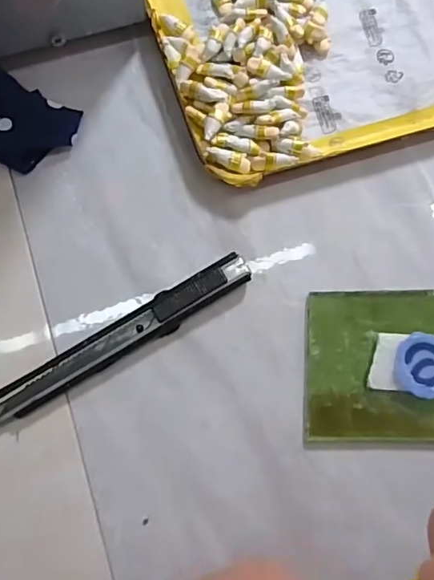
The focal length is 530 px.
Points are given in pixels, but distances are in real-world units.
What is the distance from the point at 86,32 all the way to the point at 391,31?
0.162m

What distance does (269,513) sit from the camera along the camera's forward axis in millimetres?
238

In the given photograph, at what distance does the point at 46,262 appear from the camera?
9.72 inches

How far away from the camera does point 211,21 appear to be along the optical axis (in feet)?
0.868

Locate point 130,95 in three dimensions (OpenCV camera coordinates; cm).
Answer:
(-4.4, -10.0, 26.0)

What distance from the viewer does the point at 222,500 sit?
0.238m

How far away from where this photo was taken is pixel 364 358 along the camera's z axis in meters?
0.246

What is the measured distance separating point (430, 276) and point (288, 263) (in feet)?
0.229

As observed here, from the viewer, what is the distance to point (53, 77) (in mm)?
256

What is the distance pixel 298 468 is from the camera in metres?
0.243

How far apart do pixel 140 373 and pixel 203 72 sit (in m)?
0.148

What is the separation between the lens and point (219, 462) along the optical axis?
24.0cm

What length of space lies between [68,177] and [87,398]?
103 millimetres

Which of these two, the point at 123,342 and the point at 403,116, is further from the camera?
the point at 403,116

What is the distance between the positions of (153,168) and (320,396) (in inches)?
5.19

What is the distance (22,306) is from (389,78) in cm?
21.6

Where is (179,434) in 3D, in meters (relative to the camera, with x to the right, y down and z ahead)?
(-0.016, 0.060, 0.239)

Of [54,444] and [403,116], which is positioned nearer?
[54,444]

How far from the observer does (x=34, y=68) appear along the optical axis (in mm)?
255

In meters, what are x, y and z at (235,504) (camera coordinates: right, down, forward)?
(0.008, 0.088, 0.238)
